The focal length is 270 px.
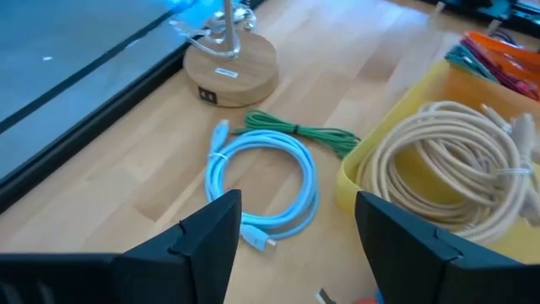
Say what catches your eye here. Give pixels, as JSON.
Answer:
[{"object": "green cable", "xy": [294, 131]}, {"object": "coiled light blue cable", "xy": [262, 186]}]

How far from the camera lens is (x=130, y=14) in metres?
2.013

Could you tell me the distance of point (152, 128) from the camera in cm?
37.1

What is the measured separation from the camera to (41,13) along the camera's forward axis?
1.964m

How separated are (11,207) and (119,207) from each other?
0.119m

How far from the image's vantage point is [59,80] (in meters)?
1.610

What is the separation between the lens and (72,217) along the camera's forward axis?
30.1 cm

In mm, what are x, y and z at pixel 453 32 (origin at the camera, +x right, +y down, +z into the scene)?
(357, -241, 532)

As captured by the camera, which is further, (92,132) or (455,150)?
(92,132)

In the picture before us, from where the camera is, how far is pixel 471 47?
1.277 ft

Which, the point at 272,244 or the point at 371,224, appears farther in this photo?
the point at 272,244

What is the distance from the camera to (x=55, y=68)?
5.447 ft

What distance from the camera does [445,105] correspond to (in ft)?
1.105

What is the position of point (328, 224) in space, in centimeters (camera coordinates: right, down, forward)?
(6.4, 7.9, 31.1)

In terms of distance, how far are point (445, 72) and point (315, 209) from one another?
0.270 meters

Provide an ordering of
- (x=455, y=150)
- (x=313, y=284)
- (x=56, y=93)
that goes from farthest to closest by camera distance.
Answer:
1. (x=56, y=93)
2. (x=455, y=150)
3. (x=313, y=284)

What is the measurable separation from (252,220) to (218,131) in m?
0.128

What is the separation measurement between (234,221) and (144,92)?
14.57 inches
